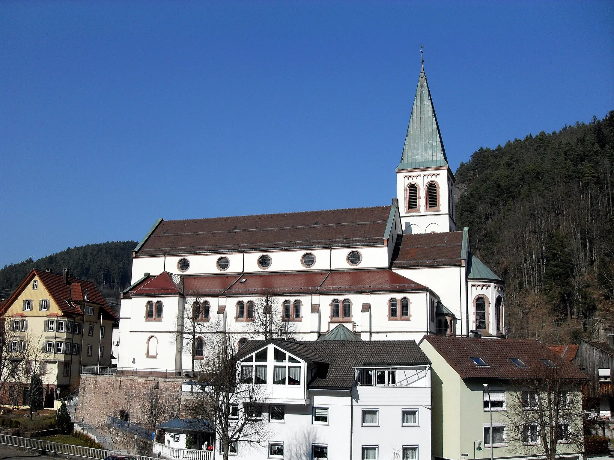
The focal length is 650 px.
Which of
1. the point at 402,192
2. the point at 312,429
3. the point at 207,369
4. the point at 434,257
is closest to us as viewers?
the point at 312,429

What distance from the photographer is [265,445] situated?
1294 inches

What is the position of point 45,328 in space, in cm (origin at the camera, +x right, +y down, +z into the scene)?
(-2407, 910, 5991)

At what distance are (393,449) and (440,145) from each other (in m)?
38.1

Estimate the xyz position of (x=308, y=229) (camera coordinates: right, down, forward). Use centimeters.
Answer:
(9, -1, 5788)

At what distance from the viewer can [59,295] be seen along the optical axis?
6162 cm

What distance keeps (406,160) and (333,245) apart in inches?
563

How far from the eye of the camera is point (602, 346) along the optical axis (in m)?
51.1

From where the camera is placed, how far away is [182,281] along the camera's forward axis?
189ft

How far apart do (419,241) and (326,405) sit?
85.4 ft

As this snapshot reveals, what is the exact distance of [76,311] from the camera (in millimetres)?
61750

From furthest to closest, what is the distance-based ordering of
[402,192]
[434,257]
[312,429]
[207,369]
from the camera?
[402,192]
[434,257]
[207,369]
[312,429]

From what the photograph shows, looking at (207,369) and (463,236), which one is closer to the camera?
(207,369)

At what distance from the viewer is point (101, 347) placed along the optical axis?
216 ft

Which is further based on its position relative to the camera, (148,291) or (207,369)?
(148,291)

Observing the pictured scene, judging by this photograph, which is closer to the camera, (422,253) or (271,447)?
(271,447)

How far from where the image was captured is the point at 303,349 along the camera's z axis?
1336 inches

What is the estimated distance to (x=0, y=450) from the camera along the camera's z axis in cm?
3997

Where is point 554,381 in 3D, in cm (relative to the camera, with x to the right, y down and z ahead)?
(1258, 774, 3309)

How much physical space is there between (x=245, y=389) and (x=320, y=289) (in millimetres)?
19560

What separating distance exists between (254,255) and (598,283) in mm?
39714

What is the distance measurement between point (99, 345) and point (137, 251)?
36.1 ft

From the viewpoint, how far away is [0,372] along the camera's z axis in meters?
50.0
